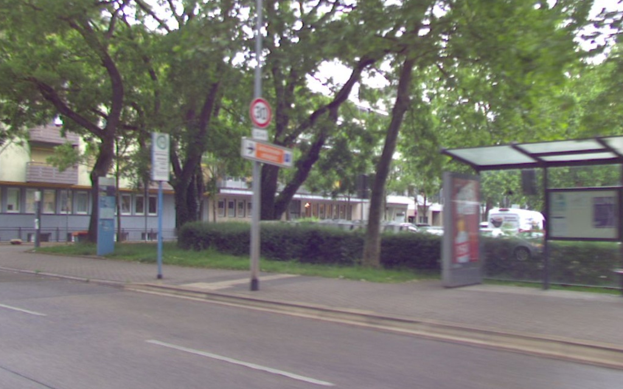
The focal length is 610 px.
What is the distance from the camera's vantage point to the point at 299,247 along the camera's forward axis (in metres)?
18.9

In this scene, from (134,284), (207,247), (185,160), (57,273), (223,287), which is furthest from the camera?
(185,160)

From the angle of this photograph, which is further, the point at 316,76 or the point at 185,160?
the point at 185,160

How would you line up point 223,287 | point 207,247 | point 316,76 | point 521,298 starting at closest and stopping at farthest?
point 521,298 → point 223,287 → point 316,76 → point 207,247

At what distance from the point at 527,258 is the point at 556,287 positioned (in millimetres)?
2538

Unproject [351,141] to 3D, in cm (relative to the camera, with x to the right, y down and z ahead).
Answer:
(175, -219, 2610)

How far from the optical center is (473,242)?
12922 mm

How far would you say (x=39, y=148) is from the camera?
43779mm

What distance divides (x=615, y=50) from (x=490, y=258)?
6.40 meters

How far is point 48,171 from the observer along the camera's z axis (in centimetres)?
4346

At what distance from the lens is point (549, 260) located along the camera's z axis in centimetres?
1218

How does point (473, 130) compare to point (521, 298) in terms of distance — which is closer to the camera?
point (521, 298)

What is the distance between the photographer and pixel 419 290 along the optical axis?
471 inches

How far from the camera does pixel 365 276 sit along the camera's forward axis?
14.2 metres

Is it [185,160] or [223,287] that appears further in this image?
[185,160]

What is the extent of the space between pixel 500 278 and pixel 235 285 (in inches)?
250

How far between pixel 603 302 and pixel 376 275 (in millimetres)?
5387

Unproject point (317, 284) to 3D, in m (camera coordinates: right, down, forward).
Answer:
(0.15, 1.92, 13.29)

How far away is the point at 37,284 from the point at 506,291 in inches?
427

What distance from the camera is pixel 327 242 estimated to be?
60.0ft

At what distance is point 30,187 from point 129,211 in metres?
8.84

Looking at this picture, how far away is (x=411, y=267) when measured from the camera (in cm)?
1642

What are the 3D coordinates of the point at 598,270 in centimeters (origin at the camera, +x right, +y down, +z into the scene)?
(658, 171, 1377)
